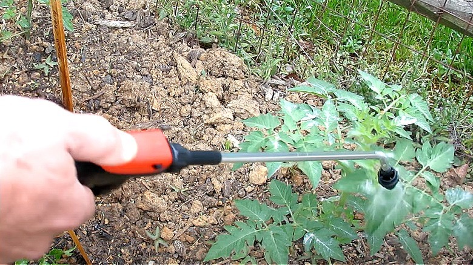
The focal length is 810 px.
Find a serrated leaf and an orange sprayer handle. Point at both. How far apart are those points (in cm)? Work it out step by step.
Serrated leaf: pixel (385, 212), depth ≈ 88.4 cm
Orange sprayer handle: pixel (144, 161), depth ≈ 75.4 cm
Gap across the image ≈ 25.4 cm
Depth gap = 88.4 - 75.4 = 13.0 cm
Straight-line distance = sqrt(gap across the image^2 + depth gap^2) = sqrt(25.4^2 + 13.0^2) = 28.5 cm
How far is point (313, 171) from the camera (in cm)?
95.1
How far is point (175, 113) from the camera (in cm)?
128.5
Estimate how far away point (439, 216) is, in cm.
90.8
